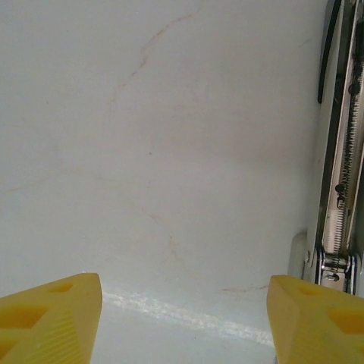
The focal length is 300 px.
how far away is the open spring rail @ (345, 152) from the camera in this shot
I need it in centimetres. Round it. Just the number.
14
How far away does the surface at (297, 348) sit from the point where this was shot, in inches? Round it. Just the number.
3
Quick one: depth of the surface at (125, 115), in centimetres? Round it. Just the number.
19
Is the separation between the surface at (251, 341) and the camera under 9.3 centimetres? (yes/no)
No.
